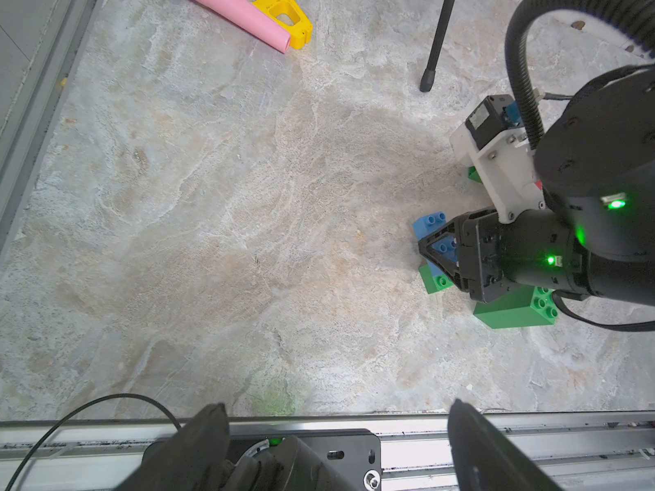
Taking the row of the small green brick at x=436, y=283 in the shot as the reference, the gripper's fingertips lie below it.
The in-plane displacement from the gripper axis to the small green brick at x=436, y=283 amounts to 0.110 meters right and 0.075 meters down.
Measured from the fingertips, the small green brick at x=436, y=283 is 0.239 meters away.
